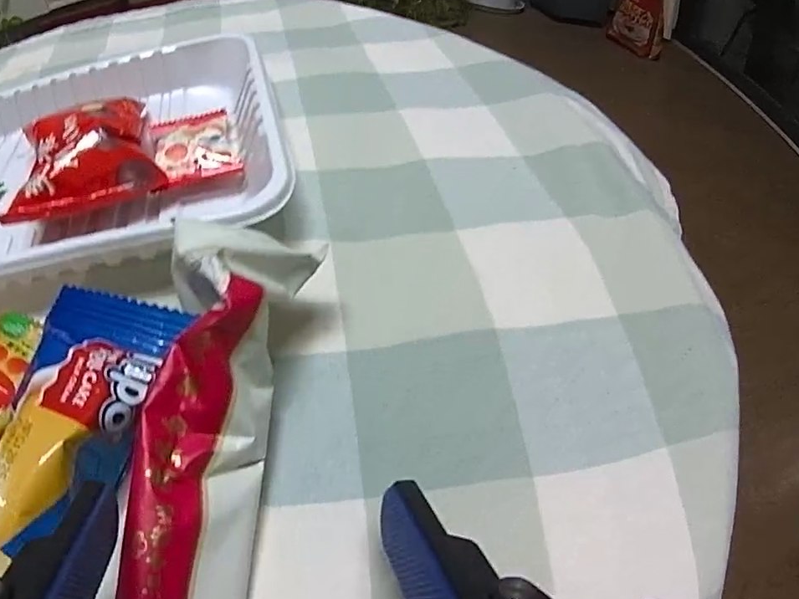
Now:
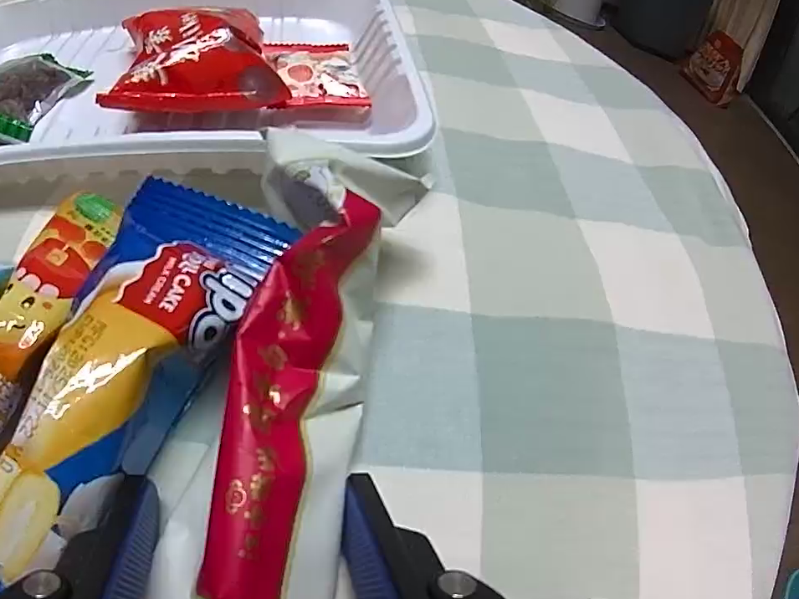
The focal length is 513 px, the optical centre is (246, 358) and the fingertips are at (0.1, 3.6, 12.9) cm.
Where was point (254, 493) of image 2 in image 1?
[154, 542]
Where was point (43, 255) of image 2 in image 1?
out of view
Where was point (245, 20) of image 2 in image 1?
[123, 111]
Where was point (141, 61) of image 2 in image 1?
[34, 172]
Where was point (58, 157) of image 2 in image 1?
out of view
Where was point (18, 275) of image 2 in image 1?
out of view
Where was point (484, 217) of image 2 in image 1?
[363, 253]
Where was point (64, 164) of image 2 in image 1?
out of view
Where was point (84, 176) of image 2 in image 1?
[3, 287]
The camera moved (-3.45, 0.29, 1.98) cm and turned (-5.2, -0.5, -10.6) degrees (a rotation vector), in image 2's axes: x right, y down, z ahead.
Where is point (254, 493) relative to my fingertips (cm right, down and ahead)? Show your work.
Same point in image 1: (154, 542)
Lens distortion: too large to triangulate
Depth by eye ~ 9.8 cm
Right of the camera = (x - centre x) * depth / focal length = (254 - 246) * 9.8 / 513 = 0.2 cm
Down from the camera = (y - centre y) * depth / focal length = (493 - 358) * 9.8 / 513 = 2.6 cm
From the fingertips = (right, down, depth) - fingertips = (0.2, 2.6, 9.8) - (0.1, 3.6, 12.9) = (0.1, -1.0, -3.1) cm
Between the fingers? maybe
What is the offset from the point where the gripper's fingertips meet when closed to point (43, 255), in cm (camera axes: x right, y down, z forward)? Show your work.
Same point in image 1: out of view, so can't triangulate
Depth by eye ~ 13.8 cm
Right of the camera ~ -5.9 cm
Down from the camera ~ -3.0 cm
From the fingertips = (right, down, depth) - fingertips = (-5.9, -3.0, 13.8) - (0.1, 3.6, 12.9) = (-6.0, -6.6, 0.9) cm
Between the fingers? no
